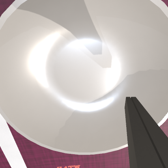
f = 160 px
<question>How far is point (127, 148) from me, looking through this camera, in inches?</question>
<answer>Around 7.2 in.</answer>
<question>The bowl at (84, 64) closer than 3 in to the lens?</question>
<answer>No</answer>
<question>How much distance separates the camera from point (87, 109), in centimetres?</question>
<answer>Roughly 14.7 cm from the viewpoint.</answer>
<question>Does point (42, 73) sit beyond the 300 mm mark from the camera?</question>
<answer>No</answer>
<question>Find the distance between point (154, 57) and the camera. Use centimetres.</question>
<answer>Roughly 11.1 cm.</answer>
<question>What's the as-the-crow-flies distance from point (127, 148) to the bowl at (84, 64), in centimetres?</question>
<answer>Estimated: 11.8 cm.</answer>
